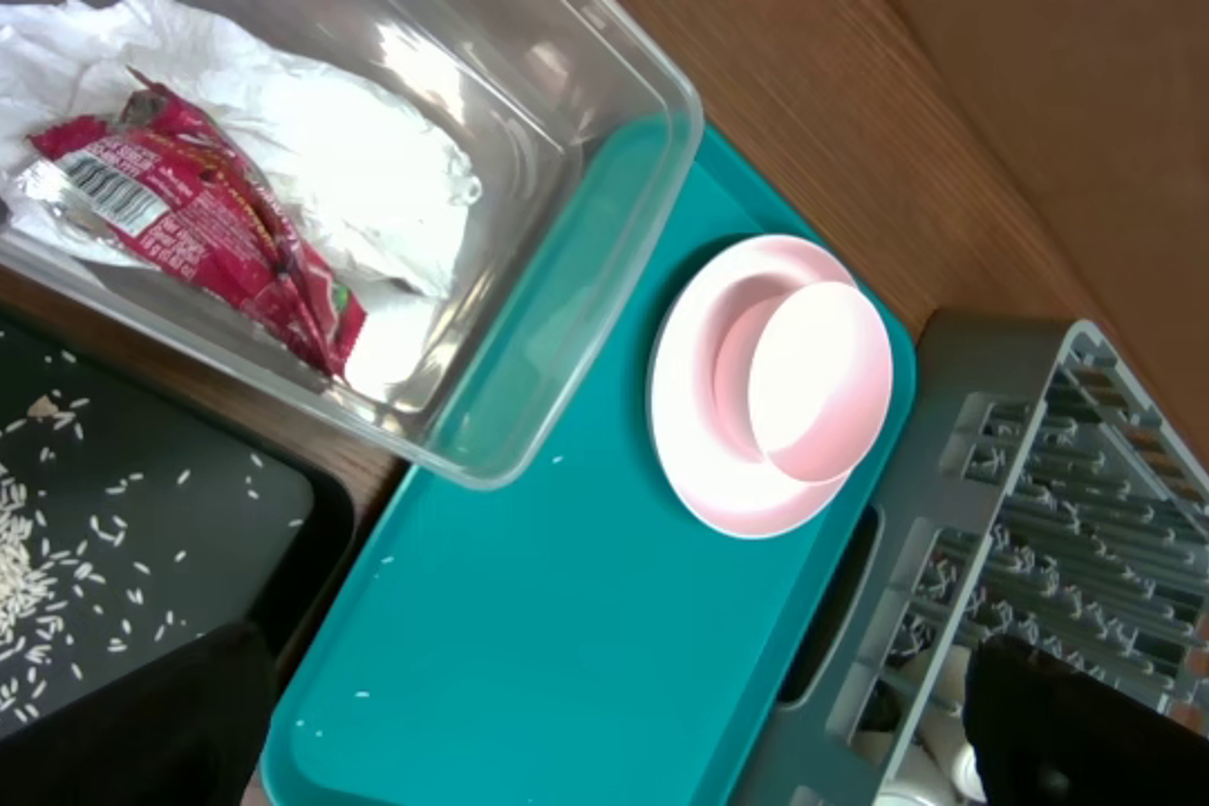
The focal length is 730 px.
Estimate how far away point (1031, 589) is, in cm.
62.3
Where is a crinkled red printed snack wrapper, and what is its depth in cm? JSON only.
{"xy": [160, 186], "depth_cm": 24.5}
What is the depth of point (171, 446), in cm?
30.1
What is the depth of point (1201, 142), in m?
0.474
